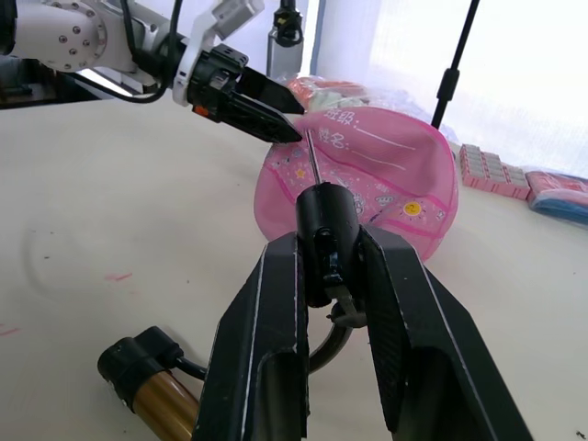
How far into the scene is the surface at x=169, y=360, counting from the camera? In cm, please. 22.6 cm.
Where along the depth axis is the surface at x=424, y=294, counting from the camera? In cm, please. 6.6 cm.
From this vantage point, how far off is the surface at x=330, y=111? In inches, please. 12.5 in.
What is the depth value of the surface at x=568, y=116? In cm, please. 59.1 cm.
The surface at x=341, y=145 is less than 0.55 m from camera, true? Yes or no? Yes.
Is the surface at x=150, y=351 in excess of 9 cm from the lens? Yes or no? Yes.
